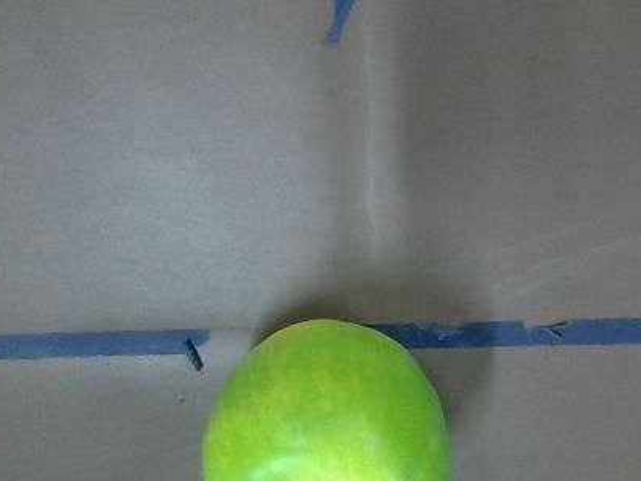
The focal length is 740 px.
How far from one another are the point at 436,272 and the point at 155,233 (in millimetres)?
95

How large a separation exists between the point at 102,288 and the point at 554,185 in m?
0.156

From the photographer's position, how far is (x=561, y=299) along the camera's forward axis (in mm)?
244

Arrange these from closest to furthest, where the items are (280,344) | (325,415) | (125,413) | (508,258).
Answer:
(325,415) < (280,344) < (508,258) < (125,413)

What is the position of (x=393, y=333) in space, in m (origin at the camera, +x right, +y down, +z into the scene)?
(0.025, 0.032, 0.254)

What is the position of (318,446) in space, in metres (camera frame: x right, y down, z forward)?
(0.000, 0.056, 0.198)

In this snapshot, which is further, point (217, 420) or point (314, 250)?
point (314, 250)

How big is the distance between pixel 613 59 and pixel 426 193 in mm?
68

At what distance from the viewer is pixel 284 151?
23.7cm

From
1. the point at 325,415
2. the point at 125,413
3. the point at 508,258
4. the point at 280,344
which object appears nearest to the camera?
the point at 325,415

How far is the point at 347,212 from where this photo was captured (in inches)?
9.49

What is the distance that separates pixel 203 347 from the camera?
263 millimetres

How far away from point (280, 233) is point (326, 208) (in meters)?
0.018

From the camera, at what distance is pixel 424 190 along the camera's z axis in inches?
9.30

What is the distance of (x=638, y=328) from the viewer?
0.803ft

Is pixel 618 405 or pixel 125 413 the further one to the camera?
pixel 125 413

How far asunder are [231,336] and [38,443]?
9.2cm

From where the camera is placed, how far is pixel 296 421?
7.87 inches

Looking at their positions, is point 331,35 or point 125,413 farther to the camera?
point 125,413

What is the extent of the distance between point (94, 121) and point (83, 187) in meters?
0.023

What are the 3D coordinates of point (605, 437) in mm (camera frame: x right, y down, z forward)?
(103, 71, 260)

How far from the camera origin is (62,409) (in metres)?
0.277

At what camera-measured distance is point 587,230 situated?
9.27 inches
